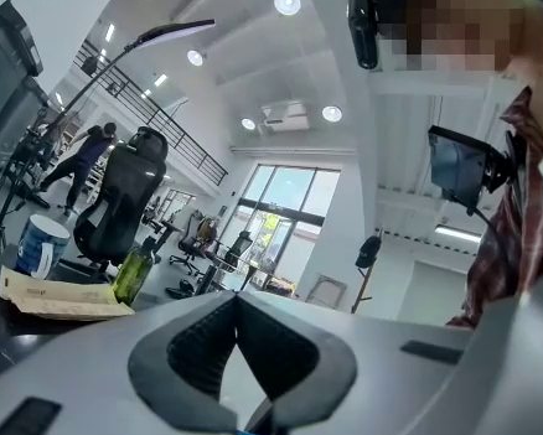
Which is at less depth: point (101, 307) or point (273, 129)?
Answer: Point (101, 307)
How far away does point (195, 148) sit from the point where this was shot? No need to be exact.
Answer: Approx. 6.1 m
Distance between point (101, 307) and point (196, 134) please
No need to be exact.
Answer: Approx. 7.0 m
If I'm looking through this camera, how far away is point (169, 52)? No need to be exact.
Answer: Approx. 4.2 m
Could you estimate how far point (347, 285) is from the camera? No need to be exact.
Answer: Approx. 4.3 m
